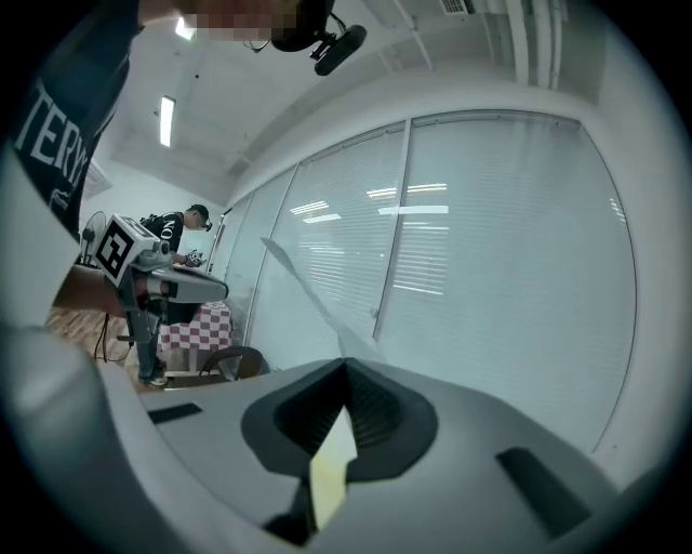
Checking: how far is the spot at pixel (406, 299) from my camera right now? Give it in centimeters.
60.0

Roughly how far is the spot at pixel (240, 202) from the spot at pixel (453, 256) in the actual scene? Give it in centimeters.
284.2

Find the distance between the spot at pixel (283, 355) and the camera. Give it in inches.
35.2

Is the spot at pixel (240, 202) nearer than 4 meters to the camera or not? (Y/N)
Y.

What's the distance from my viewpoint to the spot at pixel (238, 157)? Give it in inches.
90.9

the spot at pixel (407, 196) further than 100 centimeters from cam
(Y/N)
N.

